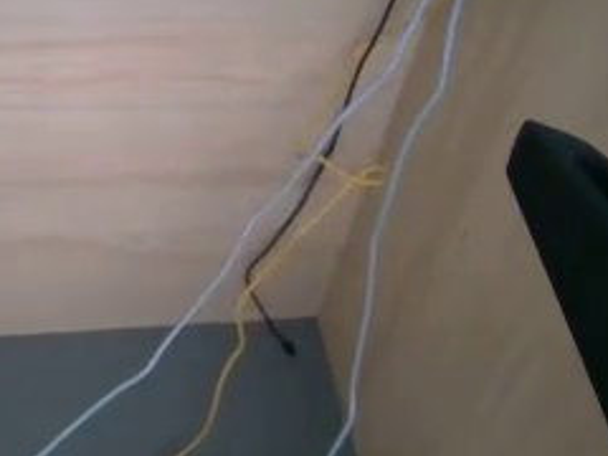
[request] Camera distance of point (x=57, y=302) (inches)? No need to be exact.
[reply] 42 in, roughly.
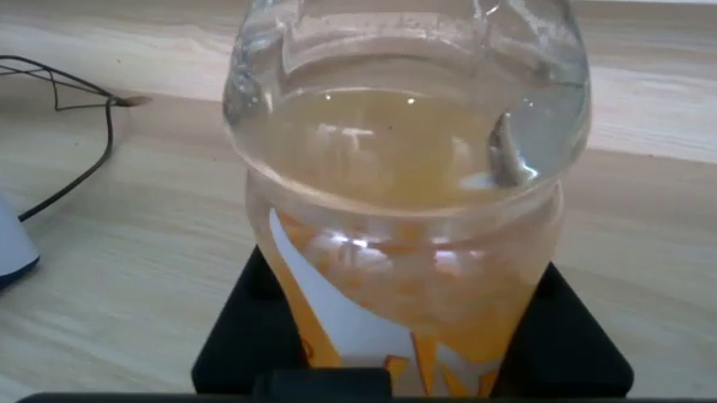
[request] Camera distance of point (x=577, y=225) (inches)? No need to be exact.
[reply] 12 in, roughly.
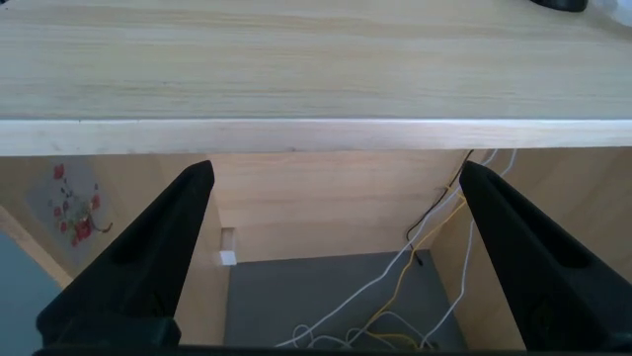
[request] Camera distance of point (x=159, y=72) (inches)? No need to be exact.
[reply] 5 in, roughly.
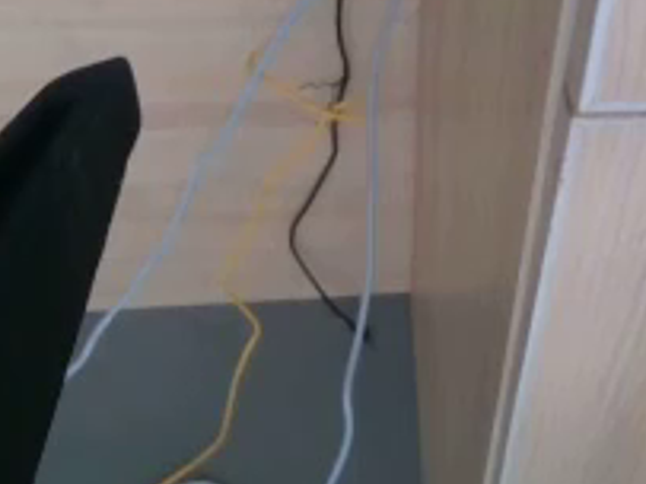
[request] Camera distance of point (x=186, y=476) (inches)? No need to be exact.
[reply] 43 in, roughly.
